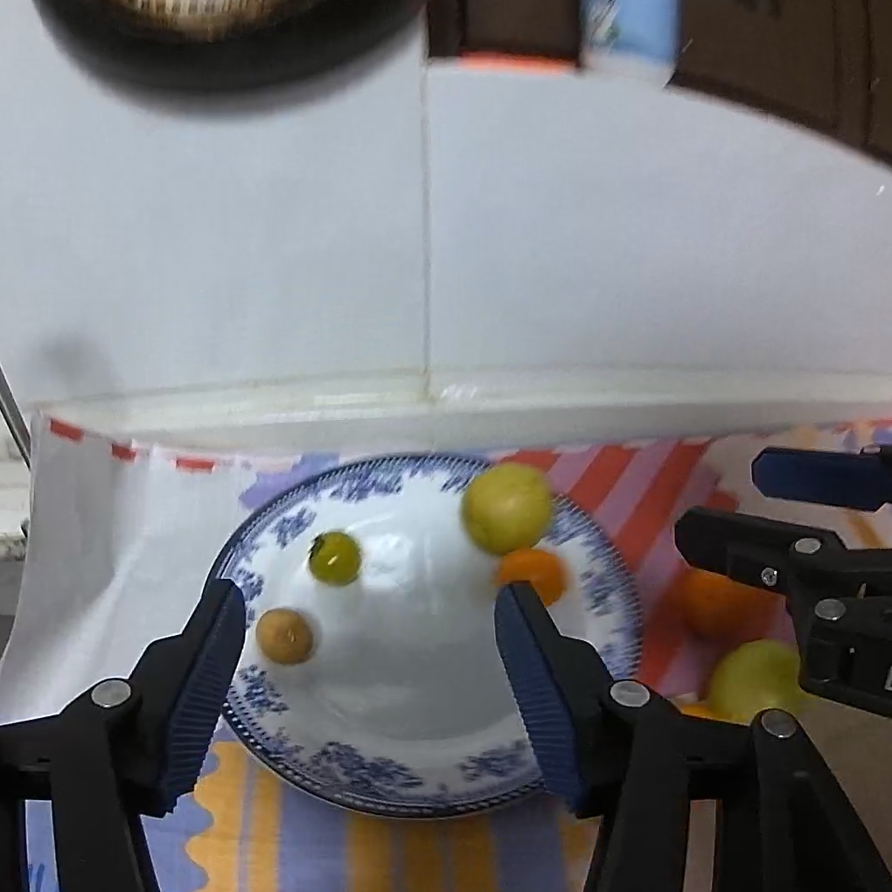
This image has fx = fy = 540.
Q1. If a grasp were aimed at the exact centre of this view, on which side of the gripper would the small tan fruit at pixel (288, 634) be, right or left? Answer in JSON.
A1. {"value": "left"}

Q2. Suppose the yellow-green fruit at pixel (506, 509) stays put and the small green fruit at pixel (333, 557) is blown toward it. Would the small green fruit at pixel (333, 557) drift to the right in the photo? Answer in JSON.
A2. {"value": "yes"}

